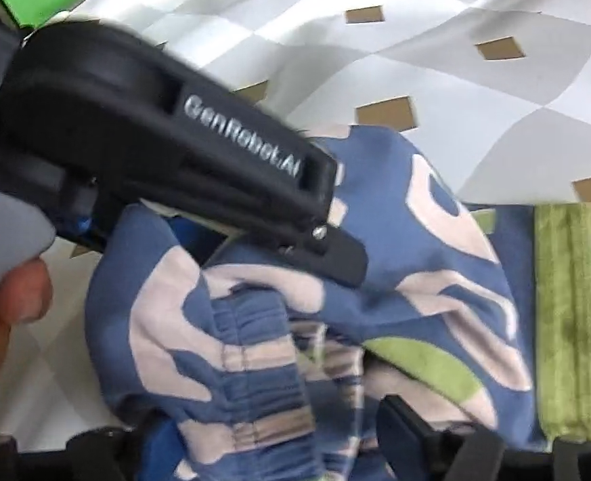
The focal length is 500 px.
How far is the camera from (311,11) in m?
0.557

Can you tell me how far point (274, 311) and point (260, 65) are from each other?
408 millimetres

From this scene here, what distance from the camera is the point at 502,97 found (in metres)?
0.358

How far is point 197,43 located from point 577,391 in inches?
20.30

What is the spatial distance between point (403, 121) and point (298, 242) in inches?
9.04

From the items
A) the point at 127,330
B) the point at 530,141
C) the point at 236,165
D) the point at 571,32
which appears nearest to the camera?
the point at 236,165

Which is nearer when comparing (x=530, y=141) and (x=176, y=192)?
(x=176, y=192)

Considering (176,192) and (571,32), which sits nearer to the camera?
(176,192)

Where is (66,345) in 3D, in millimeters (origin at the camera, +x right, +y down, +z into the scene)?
(-157, 69, 314)

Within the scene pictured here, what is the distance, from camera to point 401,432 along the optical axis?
10.9cm

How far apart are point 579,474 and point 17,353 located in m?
0.373

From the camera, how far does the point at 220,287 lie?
153 millimetres

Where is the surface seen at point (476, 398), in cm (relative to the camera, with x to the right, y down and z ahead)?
(6.2, 5.3, 15.8)

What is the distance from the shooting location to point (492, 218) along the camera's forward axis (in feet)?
0.877

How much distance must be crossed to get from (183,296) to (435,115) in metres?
0.258

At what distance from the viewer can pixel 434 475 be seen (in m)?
0.090

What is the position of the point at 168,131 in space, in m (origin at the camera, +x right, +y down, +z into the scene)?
(-0.027, -0.024, 0.104)

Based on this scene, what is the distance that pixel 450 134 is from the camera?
322 mm

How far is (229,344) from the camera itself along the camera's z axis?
0.148 metres

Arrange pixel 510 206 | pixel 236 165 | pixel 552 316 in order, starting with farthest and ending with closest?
pixel 510 206, pixel 552 316, pixel 236 165

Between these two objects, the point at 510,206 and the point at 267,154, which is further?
the point at 510,206

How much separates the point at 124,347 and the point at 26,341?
26.2 centimetres

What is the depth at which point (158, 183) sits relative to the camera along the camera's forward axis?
12.5 cm
